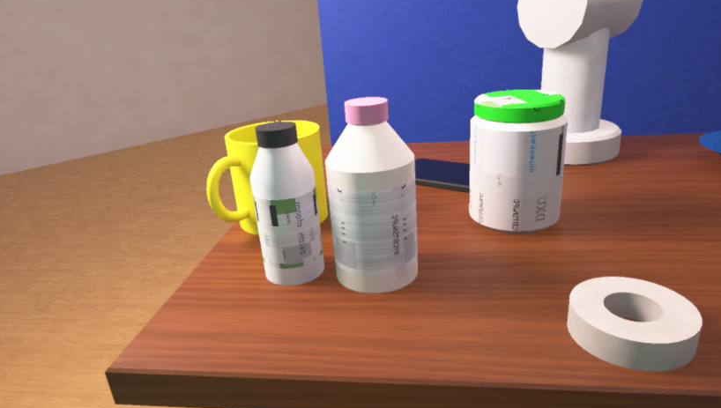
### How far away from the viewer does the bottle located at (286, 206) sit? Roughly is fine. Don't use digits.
three hundred sixty-three millimetres

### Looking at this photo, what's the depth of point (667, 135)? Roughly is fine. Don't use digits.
six hundred ninety-one millimetres

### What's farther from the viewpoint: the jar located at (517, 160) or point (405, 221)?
the jar located at (517, 160)

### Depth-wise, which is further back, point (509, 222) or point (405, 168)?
point (509, 222)

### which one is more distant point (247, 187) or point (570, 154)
point (570, 154)

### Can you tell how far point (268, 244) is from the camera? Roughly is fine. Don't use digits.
three hundred eighty millimetres

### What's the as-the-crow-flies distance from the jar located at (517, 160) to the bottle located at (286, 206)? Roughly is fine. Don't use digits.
one hundred ninety-four millimetres

